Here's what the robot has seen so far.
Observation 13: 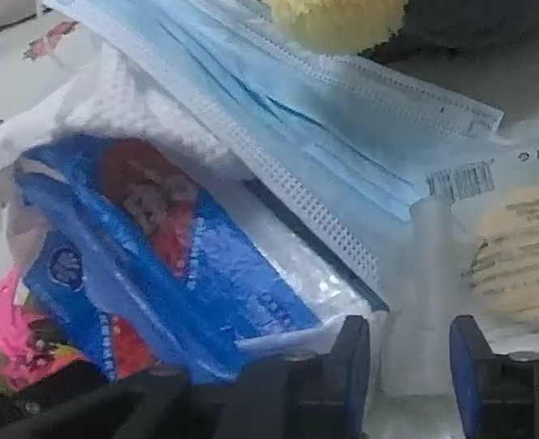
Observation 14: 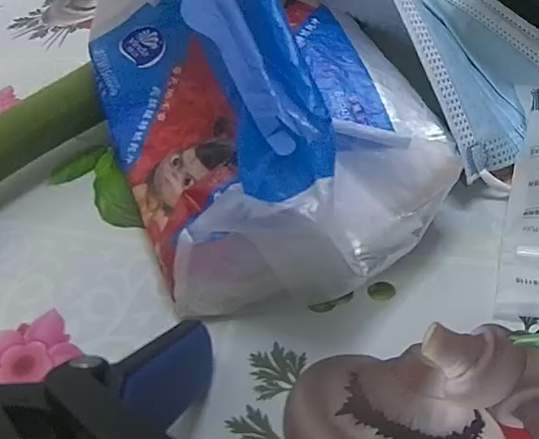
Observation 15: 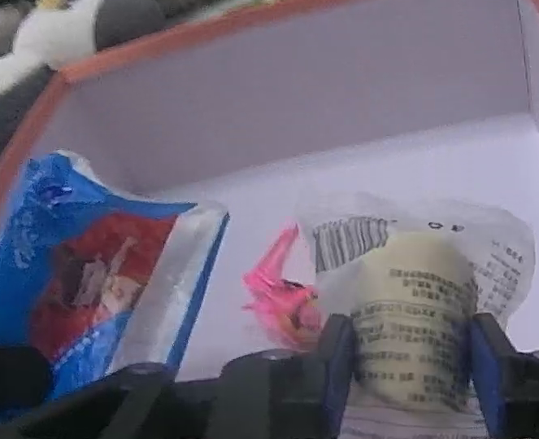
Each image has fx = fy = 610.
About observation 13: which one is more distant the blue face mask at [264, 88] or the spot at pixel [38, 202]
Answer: Farther: the blue face mask at [264, 88]
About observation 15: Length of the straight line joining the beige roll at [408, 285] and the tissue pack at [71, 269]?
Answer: 0.112 metres or so.
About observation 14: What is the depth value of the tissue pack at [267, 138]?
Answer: The depth is 0.145 metres.
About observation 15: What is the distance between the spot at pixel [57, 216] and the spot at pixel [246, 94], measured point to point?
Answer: That's roughly 0.216 metres.
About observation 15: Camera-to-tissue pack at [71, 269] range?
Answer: 0.192 metres.
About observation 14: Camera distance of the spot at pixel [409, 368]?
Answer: I'd say 0.150 metres.
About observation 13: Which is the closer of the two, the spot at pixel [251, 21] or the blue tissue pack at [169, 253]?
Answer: The nearer one is the blue tissue pack at [169, 253].
